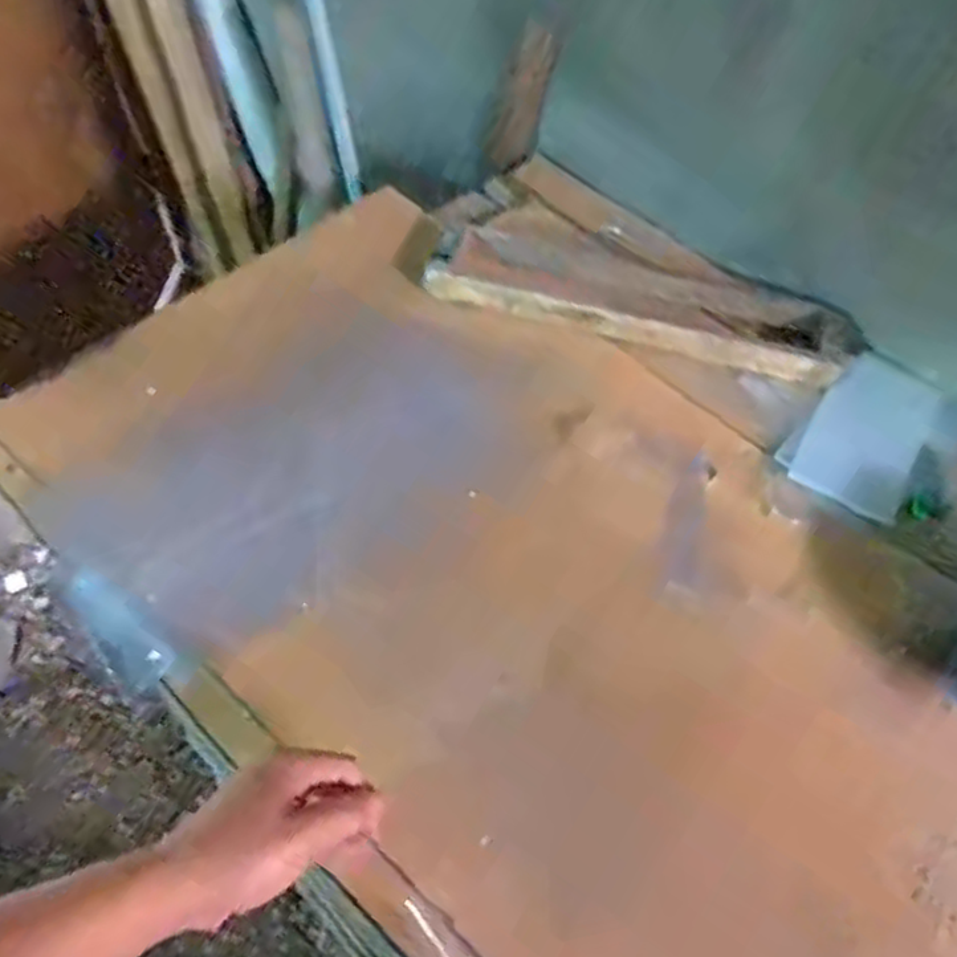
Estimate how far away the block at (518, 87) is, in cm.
103.7
